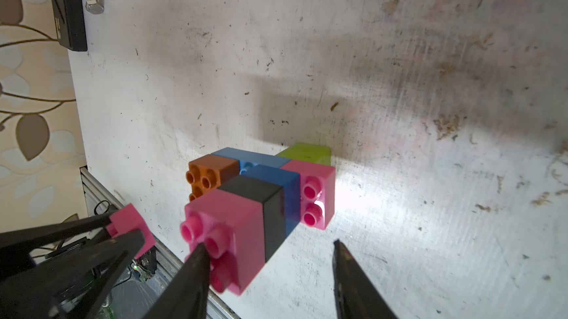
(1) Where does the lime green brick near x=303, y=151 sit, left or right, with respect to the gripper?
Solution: Right
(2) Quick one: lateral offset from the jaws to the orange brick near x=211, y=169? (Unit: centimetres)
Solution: Left: 4.5 cm
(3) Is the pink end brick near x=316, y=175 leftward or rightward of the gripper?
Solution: Right
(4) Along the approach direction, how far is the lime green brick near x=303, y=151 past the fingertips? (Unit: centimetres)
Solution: Roughly 8.9 cm
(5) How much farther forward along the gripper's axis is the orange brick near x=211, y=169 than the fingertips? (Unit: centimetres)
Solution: Roughly 6.6 cm
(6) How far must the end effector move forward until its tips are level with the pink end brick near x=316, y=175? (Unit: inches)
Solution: Roughly 2.0 in
